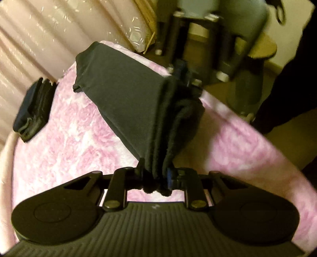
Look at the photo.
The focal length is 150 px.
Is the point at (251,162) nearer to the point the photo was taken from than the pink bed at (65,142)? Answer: Yes
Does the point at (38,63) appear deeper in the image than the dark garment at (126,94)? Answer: Yes
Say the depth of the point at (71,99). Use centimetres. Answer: 51.5
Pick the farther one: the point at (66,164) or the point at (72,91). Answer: point at (72,91)
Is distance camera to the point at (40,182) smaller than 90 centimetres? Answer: Yes
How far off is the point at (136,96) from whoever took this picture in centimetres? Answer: 31.2
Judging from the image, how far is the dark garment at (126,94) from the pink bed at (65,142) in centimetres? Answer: 25.1
